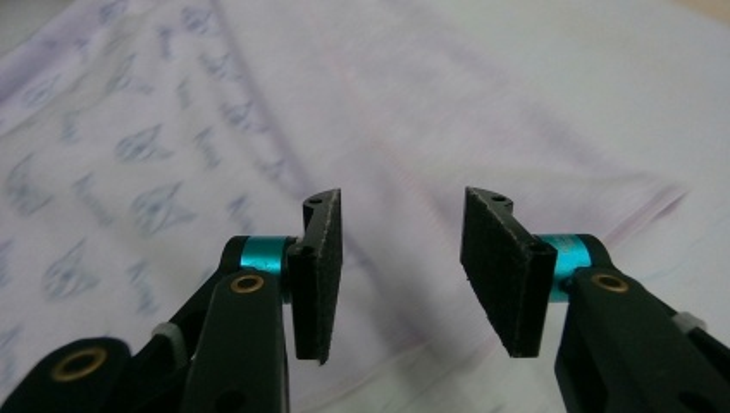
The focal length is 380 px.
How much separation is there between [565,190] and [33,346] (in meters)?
0.248

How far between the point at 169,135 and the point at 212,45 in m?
0.084

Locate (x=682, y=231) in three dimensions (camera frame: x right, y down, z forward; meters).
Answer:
(0.143, 0.012, 0.167)

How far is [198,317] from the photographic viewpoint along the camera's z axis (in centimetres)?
6.9

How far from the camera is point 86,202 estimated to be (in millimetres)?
193

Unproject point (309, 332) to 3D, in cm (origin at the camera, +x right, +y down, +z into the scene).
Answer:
(-1.1, 2.6, 7.7)

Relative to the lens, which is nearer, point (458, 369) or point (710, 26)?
point (458, 369)

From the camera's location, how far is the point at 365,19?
0.262m

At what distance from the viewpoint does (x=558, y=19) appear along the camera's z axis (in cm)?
25.1

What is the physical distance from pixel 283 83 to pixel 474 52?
12.2 centimetres

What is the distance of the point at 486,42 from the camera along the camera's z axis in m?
0.242

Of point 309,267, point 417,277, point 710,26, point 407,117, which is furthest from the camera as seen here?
point 710,26

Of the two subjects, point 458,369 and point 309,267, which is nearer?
point 309,267

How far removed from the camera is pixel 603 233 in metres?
0.169

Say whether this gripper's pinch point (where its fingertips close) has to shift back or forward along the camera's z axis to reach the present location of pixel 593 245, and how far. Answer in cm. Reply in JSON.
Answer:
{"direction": "back", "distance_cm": 3.4}

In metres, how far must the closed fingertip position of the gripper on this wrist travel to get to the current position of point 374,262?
0.057

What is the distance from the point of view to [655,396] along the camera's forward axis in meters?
0.046

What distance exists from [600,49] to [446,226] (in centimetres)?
16.5

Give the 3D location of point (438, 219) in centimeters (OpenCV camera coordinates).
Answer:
(3.5, 0.6, 17.6)

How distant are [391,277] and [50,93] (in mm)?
257

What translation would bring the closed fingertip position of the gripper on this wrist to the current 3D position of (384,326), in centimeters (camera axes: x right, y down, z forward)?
(0.0, 4.3, 4.1)

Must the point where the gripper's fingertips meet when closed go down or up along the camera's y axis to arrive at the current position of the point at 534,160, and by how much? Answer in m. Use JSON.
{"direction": "up", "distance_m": 0.030}

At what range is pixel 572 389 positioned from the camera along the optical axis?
6.8 centimetres

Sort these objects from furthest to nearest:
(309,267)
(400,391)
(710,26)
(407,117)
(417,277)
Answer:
(710,26), (407,117), (417,277), (400,391), (309,267)

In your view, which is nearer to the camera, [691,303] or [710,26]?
[691,303]

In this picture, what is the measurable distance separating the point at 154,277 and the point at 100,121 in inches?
4.75

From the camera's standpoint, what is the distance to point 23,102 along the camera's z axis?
24.3 centimetres
